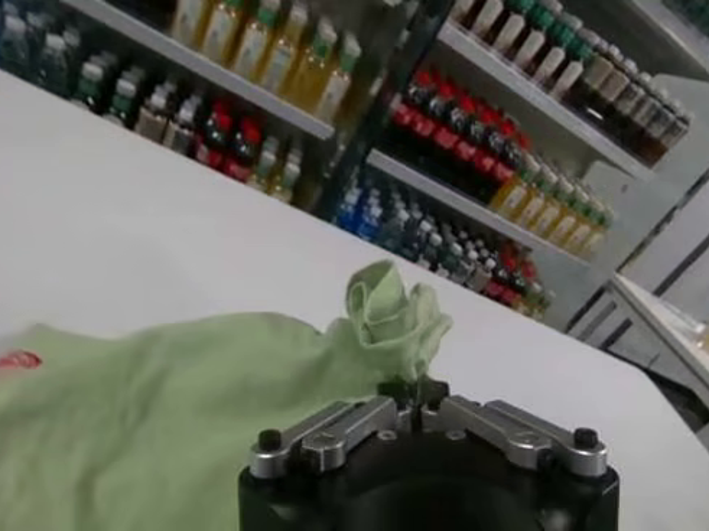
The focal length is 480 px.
What's the depth of the red chest graphic in this frame?
0.26 m

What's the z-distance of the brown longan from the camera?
not in this picture

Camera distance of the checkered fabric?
not visible

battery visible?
no

